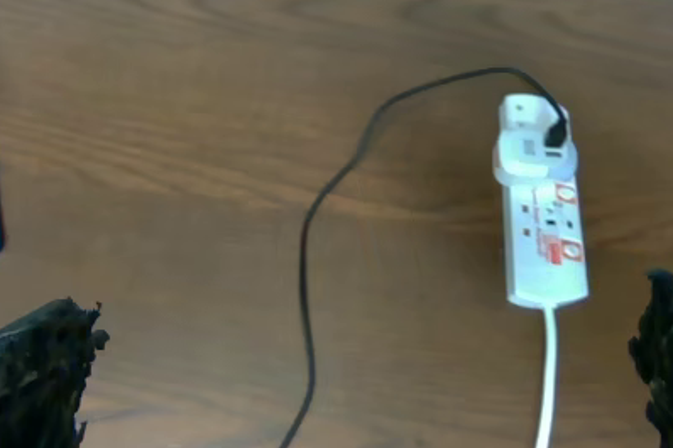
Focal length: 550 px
Before grasping the narrow white power strip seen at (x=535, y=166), should you move the gripper right? Write 1 for yes and 0 for no.
1
